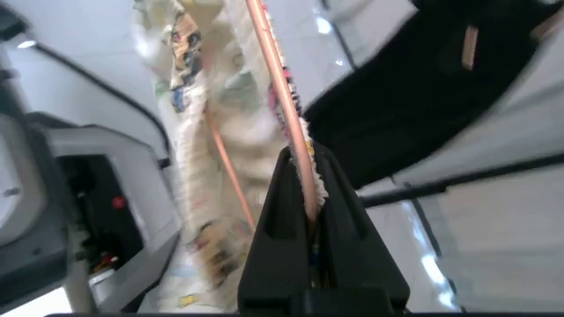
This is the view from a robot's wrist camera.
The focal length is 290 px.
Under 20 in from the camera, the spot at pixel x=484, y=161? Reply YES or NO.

NO

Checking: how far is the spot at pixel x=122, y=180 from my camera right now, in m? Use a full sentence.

In camera coordinates, the spot at pixel x=122, y=180 has a depth of 0.753 m.

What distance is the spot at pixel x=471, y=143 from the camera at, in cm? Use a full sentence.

The distance from the camera to the spot at pixel x=471, y=143 is 116.0 cm.

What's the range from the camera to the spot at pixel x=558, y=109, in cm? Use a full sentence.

In camera coordinates, the spot at pixel x=558, y=109 has a depth of 92.9 cm.

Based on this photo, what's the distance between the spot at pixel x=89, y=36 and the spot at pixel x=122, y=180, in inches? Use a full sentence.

A straight line from the spot at pixel x=89, y=36 to the spot at pixel x=122, y=180 would be 25.9 in long.

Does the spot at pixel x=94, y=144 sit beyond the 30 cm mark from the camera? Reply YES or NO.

YES

